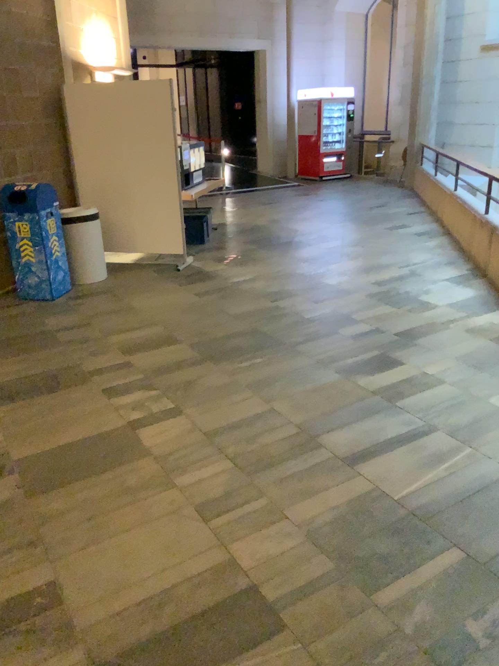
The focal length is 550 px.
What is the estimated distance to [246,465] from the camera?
2672 mm

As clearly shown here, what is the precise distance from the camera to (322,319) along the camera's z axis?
14.6 feet

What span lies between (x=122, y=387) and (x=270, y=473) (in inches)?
50.9

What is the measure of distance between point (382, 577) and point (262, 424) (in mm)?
1168

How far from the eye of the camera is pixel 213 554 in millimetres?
2137

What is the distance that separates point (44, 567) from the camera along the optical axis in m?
2.10

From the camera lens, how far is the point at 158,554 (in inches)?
84.4

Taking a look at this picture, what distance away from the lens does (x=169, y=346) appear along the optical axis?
4.08m

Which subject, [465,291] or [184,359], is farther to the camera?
[465,291]

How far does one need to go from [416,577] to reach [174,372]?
6.87 feet

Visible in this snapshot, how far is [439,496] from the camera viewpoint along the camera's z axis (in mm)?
2396

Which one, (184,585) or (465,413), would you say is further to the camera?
(465,413)

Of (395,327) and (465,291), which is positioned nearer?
(395,327)

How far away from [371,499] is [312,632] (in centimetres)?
72

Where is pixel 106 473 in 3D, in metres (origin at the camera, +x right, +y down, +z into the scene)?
(-0.68, 0.71, 2.64)

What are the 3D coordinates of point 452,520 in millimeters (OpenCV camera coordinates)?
(836, 797, 2258)

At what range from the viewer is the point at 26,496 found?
2496 mm

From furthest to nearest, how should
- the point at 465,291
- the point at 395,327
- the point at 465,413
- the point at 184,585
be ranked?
the point at 465,291 → the point at 395,327 → the point at 465,413 → the point at 184,585

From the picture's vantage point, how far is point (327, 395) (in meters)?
3.30

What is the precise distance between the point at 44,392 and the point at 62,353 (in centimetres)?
60

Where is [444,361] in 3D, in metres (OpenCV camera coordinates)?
(1.30, 0.24, 3.64)

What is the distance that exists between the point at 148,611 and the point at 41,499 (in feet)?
2.78

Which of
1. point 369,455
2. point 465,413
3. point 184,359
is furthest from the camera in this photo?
point 184,359
